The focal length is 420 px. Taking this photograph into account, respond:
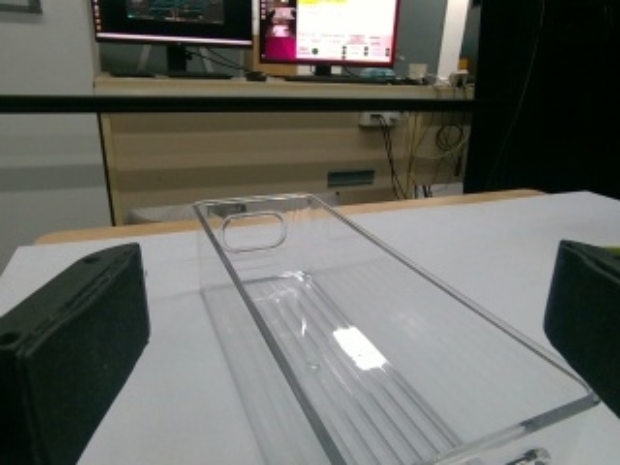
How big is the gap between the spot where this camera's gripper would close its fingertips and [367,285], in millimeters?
171

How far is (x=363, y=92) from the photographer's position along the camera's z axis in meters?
1.600

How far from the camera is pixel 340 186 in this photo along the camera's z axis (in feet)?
5.770

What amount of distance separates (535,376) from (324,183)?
1.582 m

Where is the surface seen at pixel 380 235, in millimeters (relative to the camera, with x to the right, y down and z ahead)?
(79, 3, 477)

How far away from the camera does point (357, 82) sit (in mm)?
1779

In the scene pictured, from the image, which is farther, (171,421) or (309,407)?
(171,421)

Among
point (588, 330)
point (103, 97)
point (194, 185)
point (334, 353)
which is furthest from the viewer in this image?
point (194, 185)

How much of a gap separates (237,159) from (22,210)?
2.335 ft

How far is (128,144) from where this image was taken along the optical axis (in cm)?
137.9

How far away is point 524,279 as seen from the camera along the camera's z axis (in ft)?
1.267

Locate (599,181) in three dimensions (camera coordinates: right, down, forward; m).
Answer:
(0.969, -0.172, 1.419)

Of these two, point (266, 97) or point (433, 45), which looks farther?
point (433, 45)

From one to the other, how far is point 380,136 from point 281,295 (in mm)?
1486

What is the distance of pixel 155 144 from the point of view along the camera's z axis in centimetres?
141.4

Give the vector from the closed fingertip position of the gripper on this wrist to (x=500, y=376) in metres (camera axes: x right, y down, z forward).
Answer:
(0.075, 0.055, 0.069)

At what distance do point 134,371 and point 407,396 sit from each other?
162 millimetres

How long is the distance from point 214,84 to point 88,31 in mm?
396

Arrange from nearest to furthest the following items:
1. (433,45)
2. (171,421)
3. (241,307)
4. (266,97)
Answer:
(241,307) → (171,421) → (266,97) → (433,45)

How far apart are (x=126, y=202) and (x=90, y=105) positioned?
19.62 inches

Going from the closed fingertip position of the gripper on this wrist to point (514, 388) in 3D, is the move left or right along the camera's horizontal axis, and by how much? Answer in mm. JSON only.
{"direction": "right", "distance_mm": 78}

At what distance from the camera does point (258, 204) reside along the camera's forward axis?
339 mm

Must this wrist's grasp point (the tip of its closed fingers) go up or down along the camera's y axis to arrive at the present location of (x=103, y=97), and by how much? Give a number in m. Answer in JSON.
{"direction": "up", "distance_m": 0.338}

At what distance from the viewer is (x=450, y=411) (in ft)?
0.718

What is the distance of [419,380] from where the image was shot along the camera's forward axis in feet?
0.788

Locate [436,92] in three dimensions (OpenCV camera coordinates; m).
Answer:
(0.524, -0.581, 1.745)

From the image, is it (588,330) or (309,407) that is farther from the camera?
(309,407)
